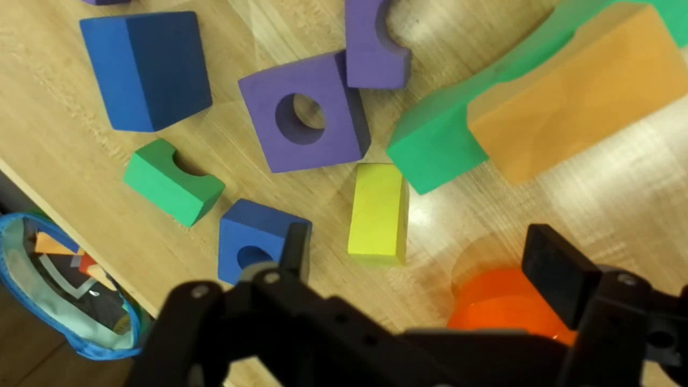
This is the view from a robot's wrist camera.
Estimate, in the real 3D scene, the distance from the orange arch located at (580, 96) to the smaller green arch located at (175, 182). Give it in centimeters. 30.8 cm.
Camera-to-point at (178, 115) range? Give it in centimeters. 30.0 cm.
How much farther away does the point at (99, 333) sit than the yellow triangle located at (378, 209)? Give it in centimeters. 33.4 cm.
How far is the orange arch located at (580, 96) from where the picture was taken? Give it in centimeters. 15.7 cm.
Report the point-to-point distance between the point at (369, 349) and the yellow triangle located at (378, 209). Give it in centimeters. 23.0 cm.
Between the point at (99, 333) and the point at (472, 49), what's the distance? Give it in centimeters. 69.5 cm.
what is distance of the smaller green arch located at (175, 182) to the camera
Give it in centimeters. 34.6 cm.
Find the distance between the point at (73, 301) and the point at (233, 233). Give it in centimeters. 46.7 cm.
